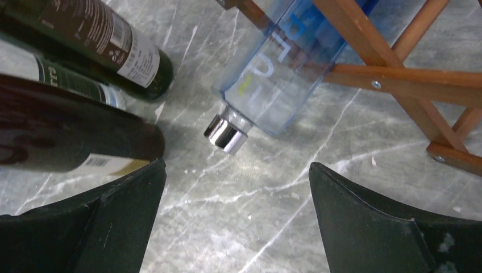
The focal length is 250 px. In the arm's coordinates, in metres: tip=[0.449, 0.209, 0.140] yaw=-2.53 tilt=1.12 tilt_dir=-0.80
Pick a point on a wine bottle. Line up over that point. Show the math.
Wine bottle: pixel (67, 133)
Spot straight below the gripper: (276, 177)
Error right in the image ≈ -0.142 m
Error up in the image ≈ 0.030 m
Image right, in the arm's axes = (cos(yaw), sin(yaw)) = (cos(-2.53), sin(-2.53)) = (-0.819, -0.574)
Image up, in the arm's axes = (-sin(yaw), cos(yaw)) = (0.574, -0.819)
Move = error right · image right + error up · image up = -0.142 · (-0.819, -0.574) + 0.030 · (0.574, -0.819) = (0.134, 0.057) m
Goal = tip + move = (0.449, 0.209) + (0.134, 0.057) = (0.583, 0.266) m
Distance to move = √(0.134² + 0.057²) = 0.146 m
Lined up before moving (within 0.02 m)? 0.146 ≥ 0.02, so no
